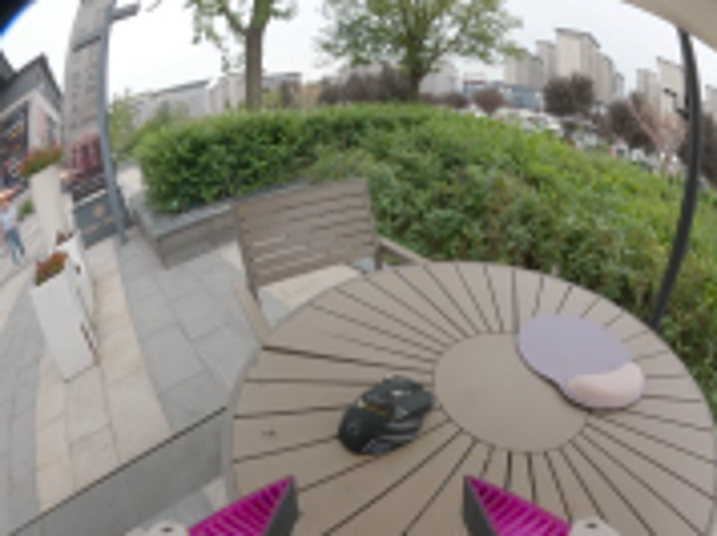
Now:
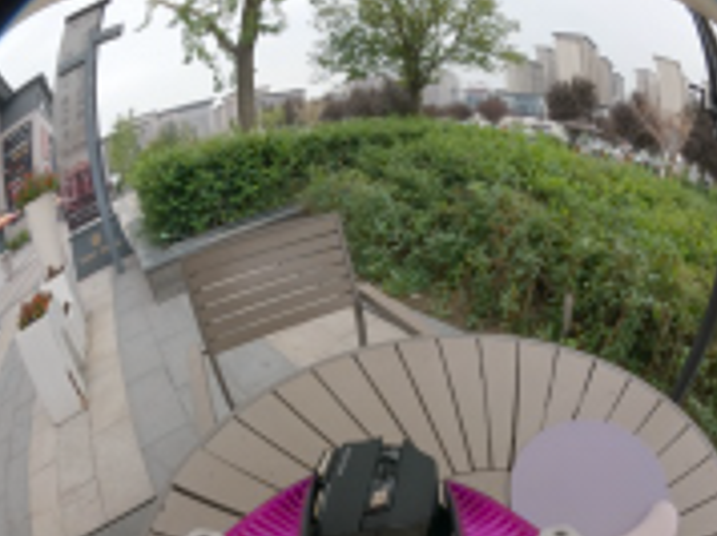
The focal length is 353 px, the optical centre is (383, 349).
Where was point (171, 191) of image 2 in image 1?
[183, 163]
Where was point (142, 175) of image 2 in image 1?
[157, 147]
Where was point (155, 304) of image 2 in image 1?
[163, 268]
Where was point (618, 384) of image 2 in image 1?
[590, 300]
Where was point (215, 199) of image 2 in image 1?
[224, 172]
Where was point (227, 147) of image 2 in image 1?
[239, 123]
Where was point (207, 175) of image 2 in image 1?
[219, 149]
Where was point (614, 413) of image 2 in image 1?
[586, 314]
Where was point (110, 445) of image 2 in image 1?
[124, 394]
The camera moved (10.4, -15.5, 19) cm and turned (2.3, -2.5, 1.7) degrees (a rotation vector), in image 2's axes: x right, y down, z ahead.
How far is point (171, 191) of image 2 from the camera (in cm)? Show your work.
Match in image 1: (183, 163)
Lens distortion: too large to triangulate
Depth by eye ≈ 242.6 cm
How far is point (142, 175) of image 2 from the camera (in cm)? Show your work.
Match in image 1: (157, 147)
Lens distortion: too large to triangulate
Depth by eye ≈ 226.7 cm
